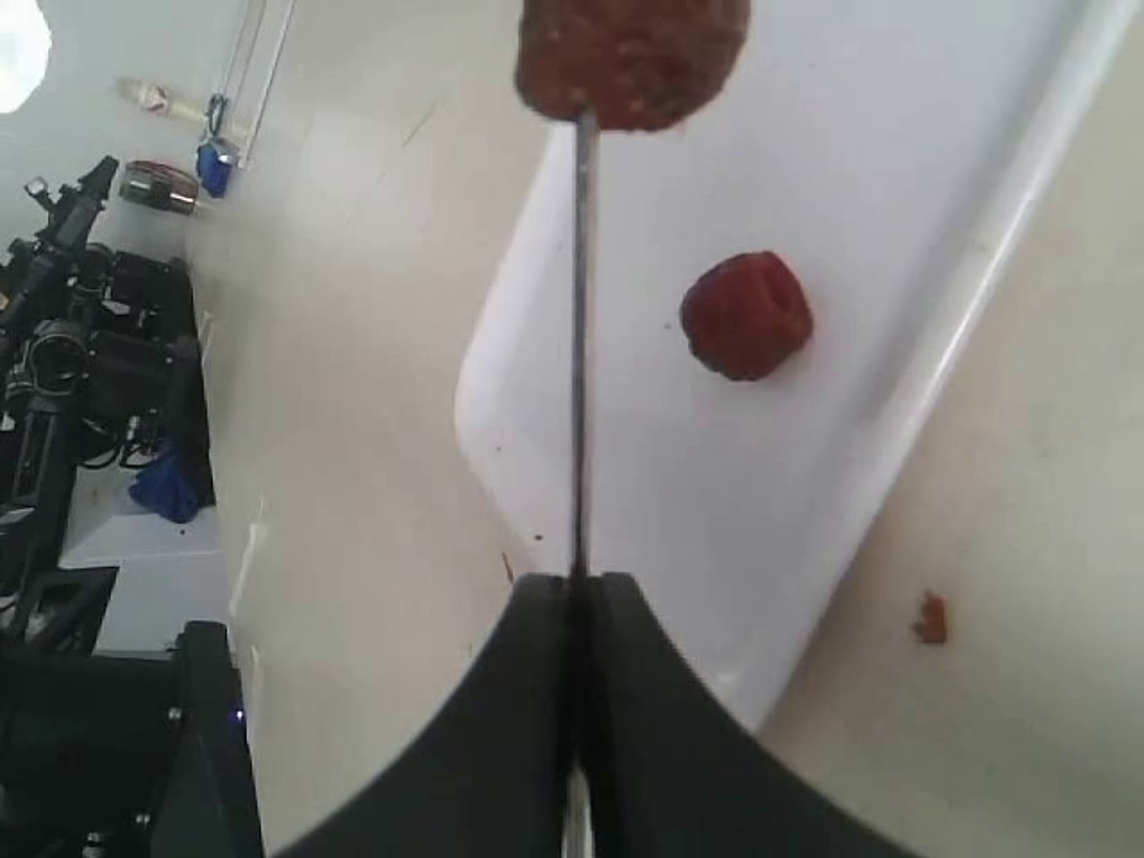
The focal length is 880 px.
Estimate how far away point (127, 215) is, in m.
1.985
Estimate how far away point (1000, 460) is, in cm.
14.4
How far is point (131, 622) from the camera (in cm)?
135.0
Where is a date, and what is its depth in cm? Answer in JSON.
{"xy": [748, 315], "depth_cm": 17.6}
